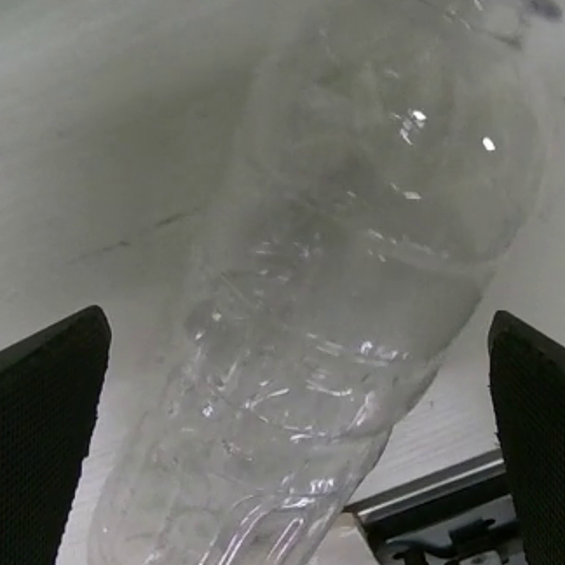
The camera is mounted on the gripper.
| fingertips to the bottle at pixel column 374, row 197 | 4.2 centimetres |
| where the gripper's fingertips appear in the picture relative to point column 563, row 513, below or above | above |
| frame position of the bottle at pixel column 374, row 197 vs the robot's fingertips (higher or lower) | higher |
